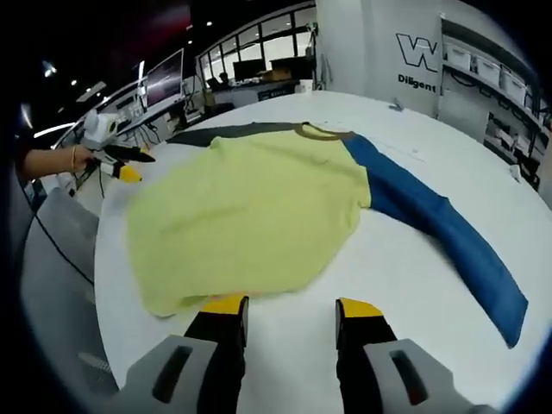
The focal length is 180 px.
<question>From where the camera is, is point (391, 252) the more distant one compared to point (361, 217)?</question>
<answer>no</answer>
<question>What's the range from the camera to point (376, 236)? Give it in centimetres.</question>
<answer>20.7 cm</answer>
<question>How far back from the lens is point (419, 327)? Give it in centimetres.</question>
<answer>11.6 cm</answer>
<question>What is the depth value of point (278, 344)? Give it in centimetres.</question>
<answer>13.0 cm</answer>
